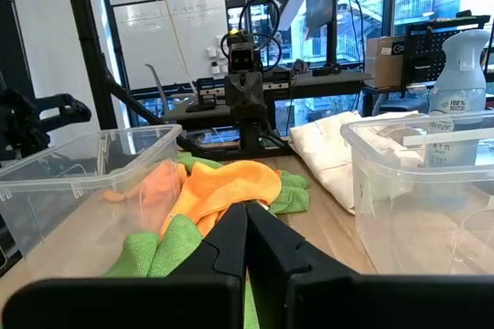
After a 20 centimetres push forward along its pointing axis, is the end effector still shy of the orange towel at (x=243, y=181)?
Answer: yes
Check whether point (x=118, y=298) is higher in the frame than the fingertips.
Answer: no
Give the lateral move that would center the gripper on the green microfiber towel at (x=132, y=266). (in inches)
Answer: 3.6 left
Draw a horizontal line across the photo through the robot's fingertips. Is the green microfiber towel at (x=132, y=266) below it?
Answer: yes
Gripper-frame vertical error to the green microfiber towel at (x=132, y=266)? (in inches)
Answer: 5.0 down
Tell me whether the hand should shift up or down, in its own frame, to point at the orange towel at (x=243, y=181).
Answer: down
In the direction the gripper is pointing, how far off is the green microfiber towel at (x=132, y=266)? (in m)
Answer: 0.127
